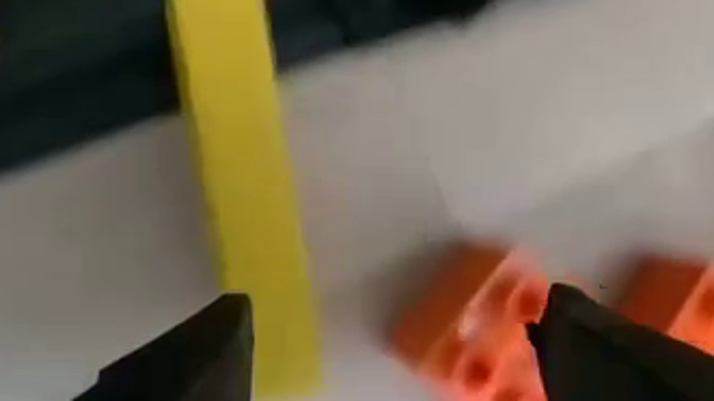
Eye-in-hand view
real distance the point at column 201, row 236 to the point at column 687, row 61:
0.118 meters
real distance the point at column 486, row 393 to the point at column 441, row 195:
0.042 meters
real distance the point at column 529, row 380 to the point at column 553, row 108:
0.059 meters
